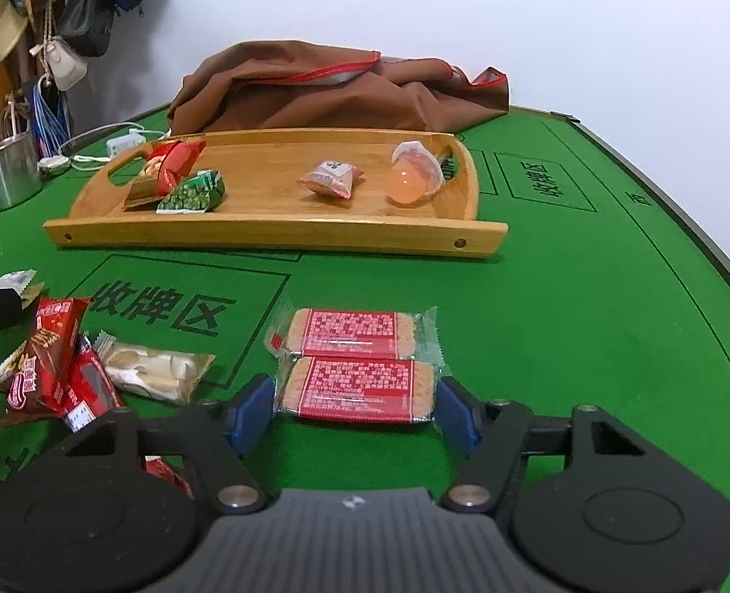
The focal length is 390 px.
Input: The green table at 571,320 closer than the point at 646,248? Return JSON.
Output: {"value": true}
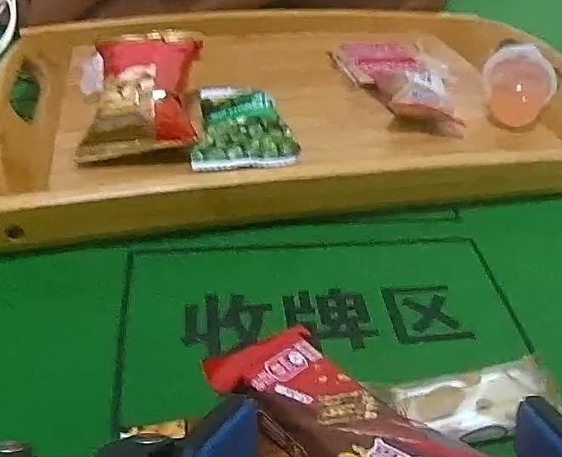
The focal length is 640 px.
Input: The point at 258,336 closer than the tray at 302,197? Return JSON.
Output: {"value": true}
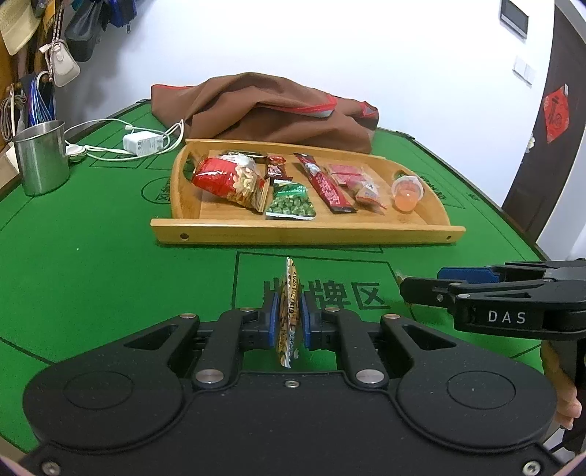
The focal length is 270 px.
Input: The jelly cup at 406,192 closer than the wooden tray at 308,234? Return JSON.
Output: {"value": false}
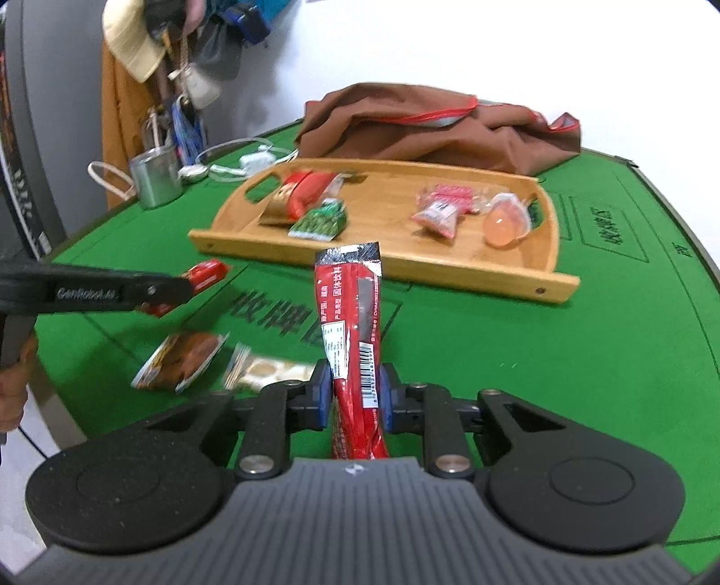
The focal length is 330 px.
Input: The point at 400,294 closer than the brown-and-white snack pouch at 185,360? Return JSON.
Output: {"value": false}
